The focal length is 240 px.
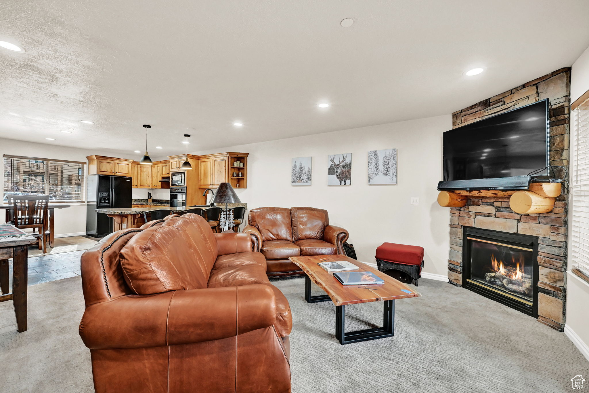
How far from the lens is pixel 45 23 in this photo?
1663 millimetres

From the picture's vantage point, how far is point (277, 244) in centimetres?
345

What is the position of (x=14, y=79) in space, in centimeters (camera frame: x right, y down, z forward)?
(-289, -121, 251)

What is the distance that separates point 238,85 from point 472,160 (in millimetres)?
2837

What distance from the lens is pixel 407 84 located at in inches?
99.7

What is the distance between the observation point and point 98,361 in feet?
3.56

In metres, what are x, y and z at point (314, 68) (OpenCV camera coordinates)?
(0.18, -1.19, 2.25)

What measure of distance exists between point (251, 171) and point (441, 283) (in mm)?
4160

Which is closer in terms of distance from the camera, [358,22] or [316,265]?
[358,22]

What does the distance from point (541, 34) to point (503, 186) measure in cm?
129

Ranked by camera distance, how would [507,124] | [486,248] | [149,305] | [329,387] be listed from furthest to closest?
1. [486,248]
2. [507,124]
3. [329,387]
4. [149,305]

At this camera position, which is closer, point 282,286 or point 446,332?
point 446,332

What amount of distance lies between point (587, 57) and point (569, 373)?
233cm

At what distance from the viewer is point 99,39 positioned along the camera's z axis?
1.82m

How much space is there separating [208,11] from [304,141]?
11.0 ft

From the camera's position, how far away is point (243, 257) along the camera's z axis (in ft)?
8.41

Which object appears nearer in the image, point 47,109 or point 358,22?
point 358,22

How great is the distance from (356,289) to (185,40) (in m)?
2.30

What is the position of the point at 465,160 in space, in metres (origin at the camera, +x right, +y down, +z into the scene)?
(2.09, -0.44, 2.97)

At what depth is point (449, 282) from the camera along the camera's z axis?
11.1ft

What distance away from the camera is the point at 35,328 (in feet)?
6.82

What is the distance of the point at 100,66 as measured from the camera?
2225 mm

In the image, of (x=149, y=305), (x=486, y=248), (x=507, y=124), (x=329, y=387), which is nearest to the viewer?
(x=149, y=305)
